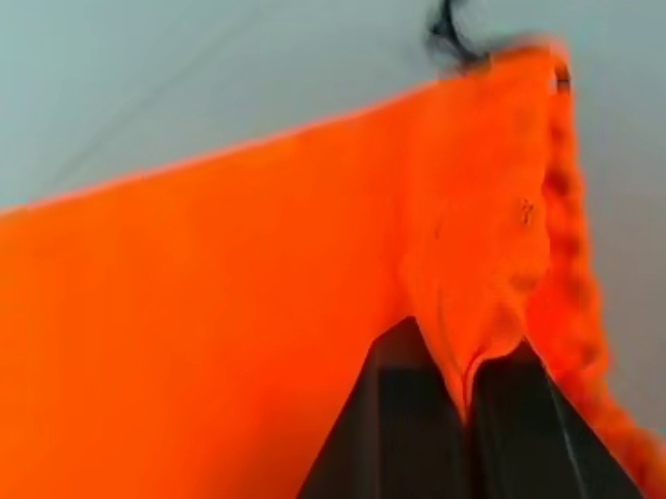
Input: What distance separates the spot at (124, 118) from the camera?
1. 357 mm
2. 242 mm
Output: 2
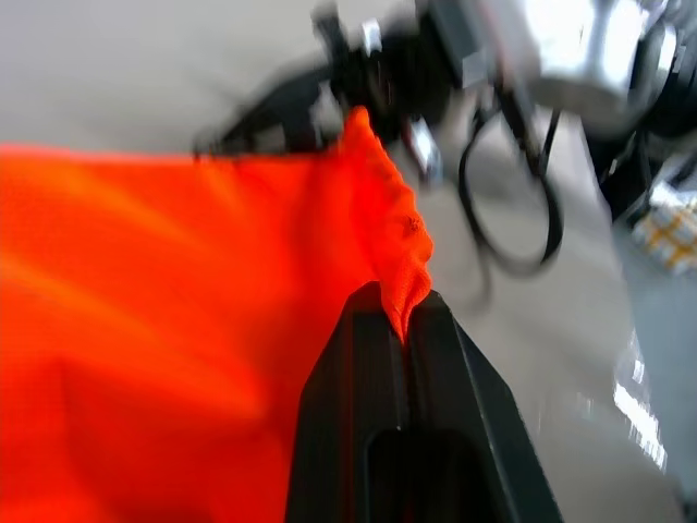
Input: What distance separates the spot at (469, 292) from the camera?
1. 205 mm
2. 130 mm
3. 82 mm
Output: 1
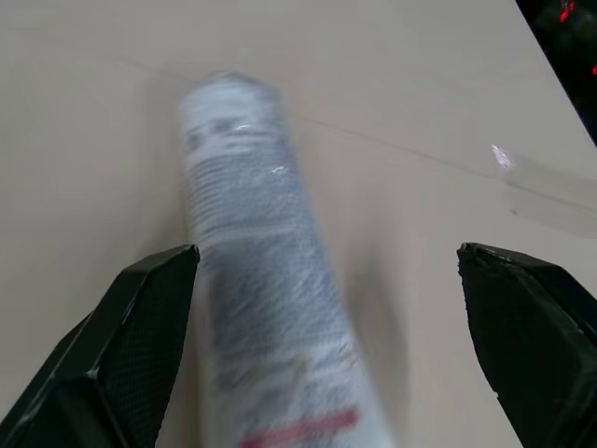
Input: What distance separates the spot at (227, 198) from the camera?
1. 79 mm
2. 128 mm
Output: 2
